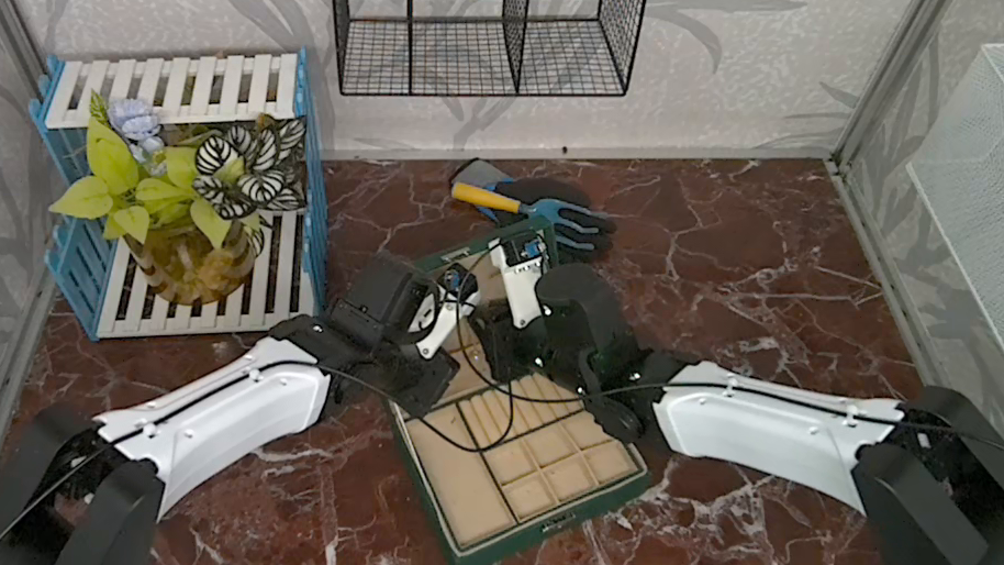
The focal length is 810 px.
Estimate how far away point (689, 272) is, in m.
1.10
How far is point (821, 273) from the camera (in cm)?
109.5
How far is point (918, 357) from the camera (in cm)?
105.3
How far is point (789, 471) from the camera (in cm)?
55.7
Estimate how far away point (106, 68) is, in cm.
94.1
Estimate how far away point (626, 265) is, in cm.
111.2
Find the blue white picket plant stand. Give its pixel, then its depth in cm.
(99, 275), 105.8 cm
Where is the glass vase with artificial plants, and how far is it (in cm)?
(189, 206), 85.1 cm
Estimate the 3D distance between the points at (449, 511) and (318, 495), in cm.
15.8
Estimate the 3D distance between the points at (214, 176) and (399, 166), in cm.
41.2
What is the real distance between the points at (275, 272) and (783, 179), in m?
0.76
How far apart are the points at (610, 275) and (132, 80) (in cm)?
65.3
